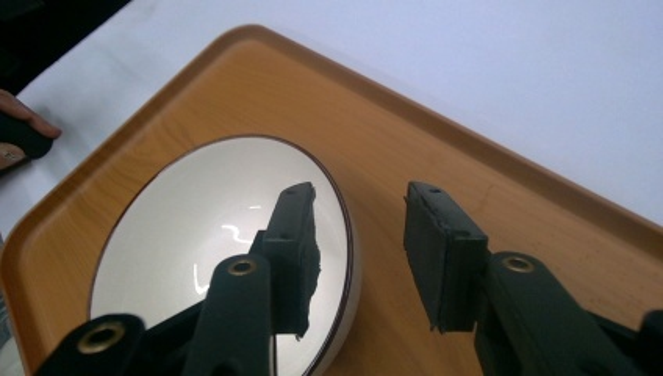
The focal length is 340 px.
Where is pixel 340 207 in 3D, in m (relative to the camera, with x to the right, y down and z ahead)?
(0.003, 0.007, 0.125)

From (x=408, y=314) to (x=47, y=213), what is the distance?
0.281 metres

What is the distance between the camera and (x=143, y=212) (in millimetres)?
161

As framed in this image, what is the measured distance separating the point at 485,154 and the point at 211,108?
20.1 centimetres

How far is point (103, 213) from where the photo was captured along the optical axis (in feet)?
0.820

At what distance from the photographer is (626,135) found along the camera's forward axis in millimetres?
172

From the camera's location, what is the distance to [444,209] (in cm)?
8.5

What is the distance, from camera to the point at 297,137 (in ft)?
0.749

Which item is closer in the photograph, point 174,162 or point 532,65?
point 174,162

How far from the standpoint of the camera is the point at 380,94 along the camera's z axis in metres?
0.214

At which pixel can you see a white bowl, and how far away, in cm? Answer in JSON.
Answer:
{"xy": [218, 227], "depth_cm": 17.9}

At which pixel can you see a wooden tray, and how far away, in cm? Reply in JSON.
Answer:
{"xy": [437, 157], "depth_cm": 19.2}

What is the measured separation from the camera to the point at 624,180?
0.535ft

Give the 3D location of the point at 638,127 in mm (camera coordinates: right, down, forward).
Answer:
(157, -31, 172)

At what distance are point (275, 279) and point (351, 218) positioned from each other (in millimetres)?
49

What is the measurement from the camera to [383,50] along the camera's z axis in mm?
245

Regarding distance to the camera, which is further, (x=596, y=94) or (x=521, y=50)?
(x=521, y=50)

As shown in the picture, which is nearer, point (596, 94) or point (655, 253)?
point (655, 253)

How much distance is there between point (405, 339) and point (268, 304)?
11.9 cm
